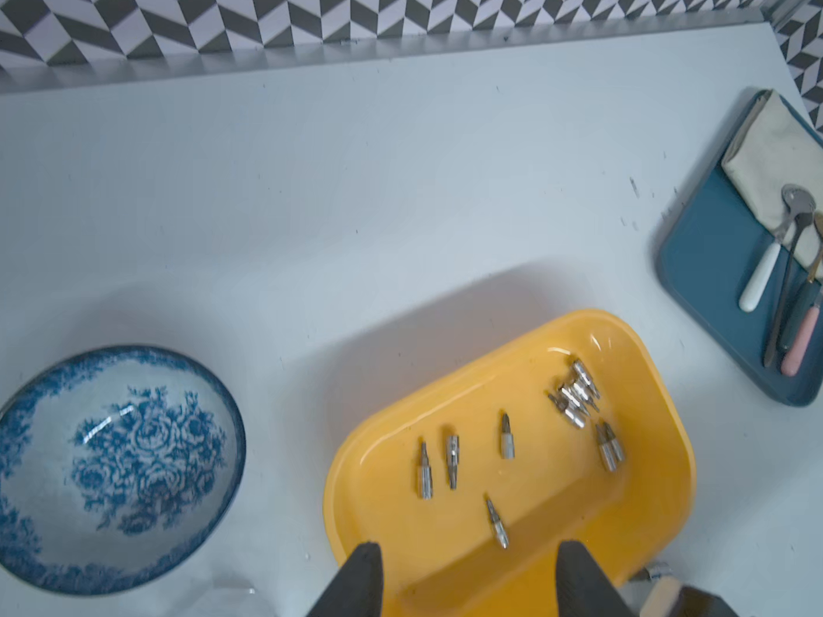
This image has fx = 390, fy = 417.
remaining stroke from the gripper tips to the blue-patterned bowl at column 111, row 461: 112 mm
the blue-patterned bowl left or right of hand: left
three-part TCP move to the shallow yellow plastic storage box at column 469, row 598: 25 mm to the right / 207 mm down / 104 mm forward
